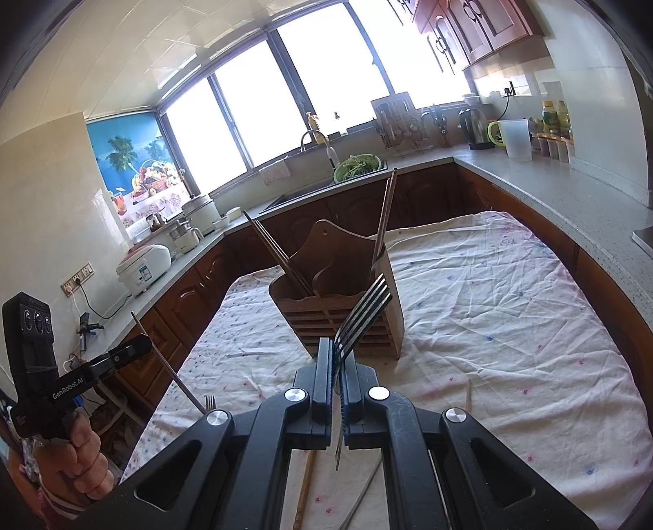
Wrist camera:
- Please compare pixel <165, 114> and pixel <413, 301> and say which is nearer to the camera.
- Pixel <413, 301>
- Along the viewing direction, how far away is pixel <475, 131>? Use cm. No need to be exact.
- 96 centimetres
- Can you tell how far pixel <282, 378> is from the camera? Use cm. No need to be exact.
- 36 centimetres
